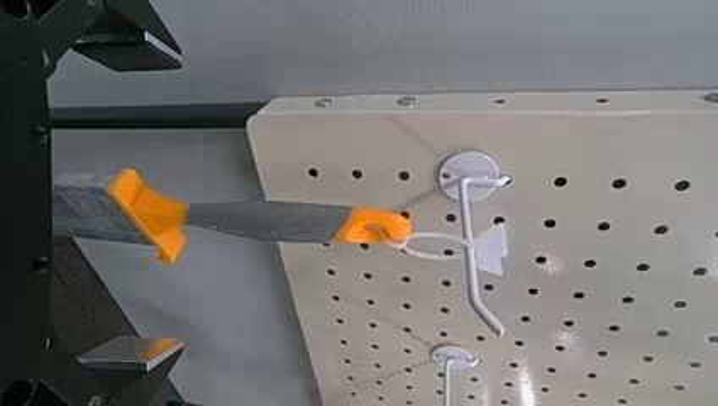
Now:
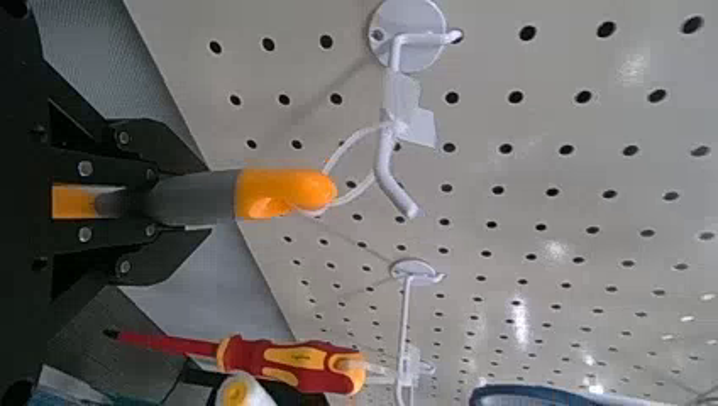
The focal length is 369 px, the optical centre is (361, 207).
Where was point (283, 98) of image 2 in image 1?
hidden
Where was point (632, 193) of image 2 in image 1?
[646, 301]
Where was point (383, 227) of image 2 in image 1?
[429, 316]
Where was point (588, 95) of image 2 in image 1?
[608, 225]
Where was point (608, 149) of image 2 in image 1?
[625, 265]
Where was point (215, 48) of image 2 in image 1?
[313, 172]
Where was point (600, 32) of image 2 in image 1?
[614, 185]
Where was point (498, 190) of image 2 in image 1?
[533, 291]
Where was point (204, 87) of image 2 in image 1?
[296, 198]
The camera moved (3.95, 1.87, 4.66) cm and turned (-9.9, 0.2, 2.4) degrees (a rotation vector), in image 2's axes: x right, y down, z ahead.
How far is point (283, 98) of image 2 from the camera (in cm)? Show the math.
In image 1: hidden, so can't triangulate
Depth by eye ≈ 19.5 cm
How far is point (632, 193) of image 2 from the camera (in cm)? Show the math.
In image 1: (646, 301)
Lens distortion: small
Without the rotation = (646, 301) rotated by (9.9, -0.2, -2.4) degrees = (639, 224)
Shift in y = 224 - 193 = 31 px
Pixels from centre = 224 - 207 = 17 px
Depth = (focal length * move down - pixels from centre * move ahead) / shift = (369 * 1.87 - 17 * 4.66) / 31 = (690.03 - 79.22) / 31 = 610.81 / 31 = 19.7 cm
